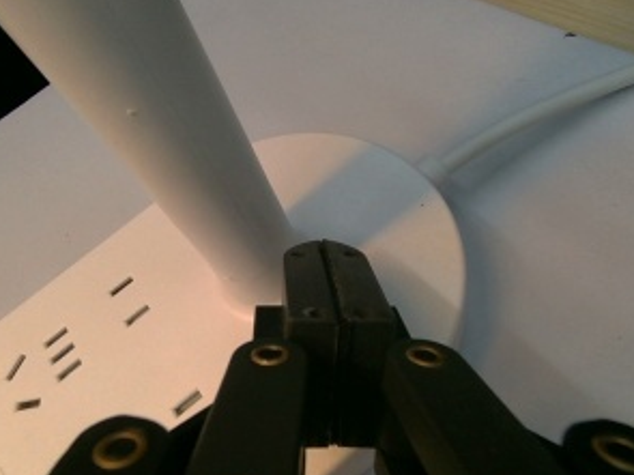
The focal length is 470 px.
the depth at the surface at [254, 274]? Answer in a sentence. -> That's 0.091 metres.
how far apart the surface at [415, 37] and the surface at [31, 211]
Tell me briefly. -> About 0.197 metres.
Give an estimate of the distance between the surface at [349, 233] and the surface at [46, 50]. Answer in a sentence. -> I'd say 0.088 metres.
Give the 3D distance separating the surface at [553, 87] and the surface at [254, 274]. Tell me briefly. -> Around 0.150 metres, point to point.
